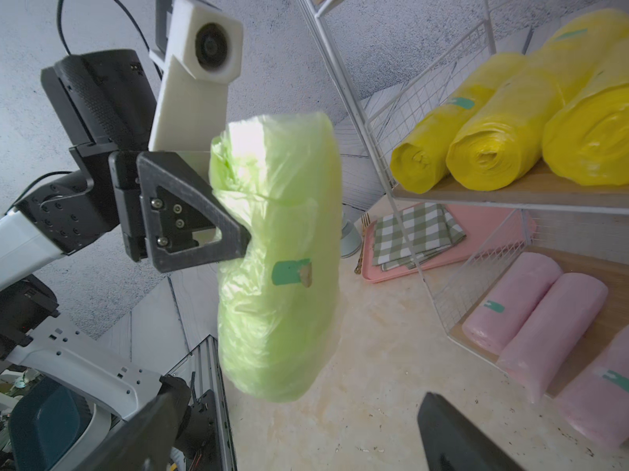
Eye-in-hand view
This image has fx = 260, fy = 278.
Is the flat pink tray located at (x=397, y=269) or is the spot at (x=138, y=99) the farther one from the camera?
A: the spot at (x=138, y=99)
B: the flat pink tray located at (x=397, y=269)
B

closer to camera: the spot at (x=502, y=20) or the spot at (x=588, y=265)?
A: the spot at (x=588, y=265)
B: the spot at (x=502, y=20)
A

Using depth, how far is the flat pink tray located at (x=397, y=269) from the spot at (x=138, y=99)?
A: 0.211 m
B: 0.139 m
C: 0.485 m
D: 0.319 m
C

Let me know the depth of the spot at (x=600, y=188).
A: 0.420 m
B: 0.151 m
C: 0.700 m
D: 0.252 m
B

